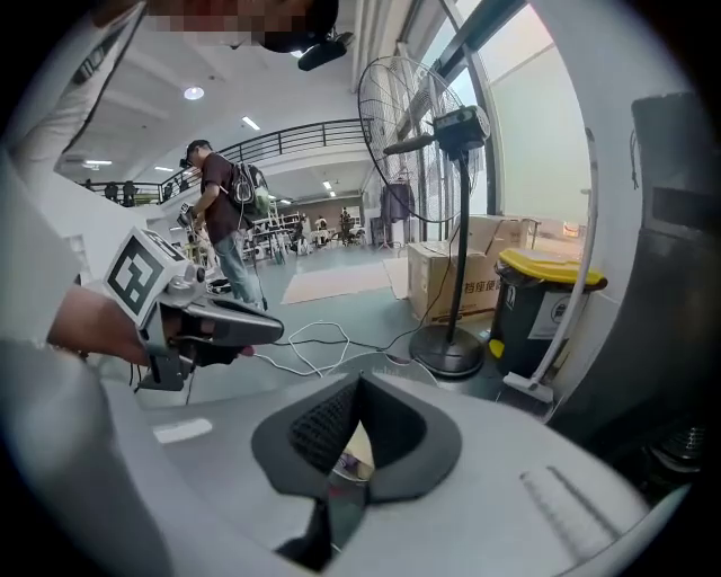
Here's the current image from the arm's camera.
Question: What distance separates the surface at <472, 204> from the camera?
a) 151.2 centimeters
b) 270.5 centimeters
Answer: a

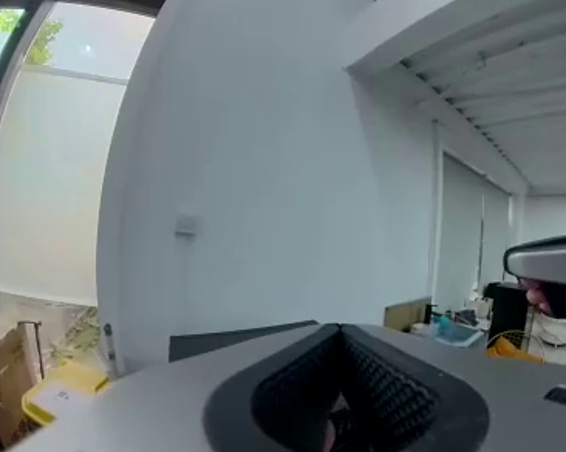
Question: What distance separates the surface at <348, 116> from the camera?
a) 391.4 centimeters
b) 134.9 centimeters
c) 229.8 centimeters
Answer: b

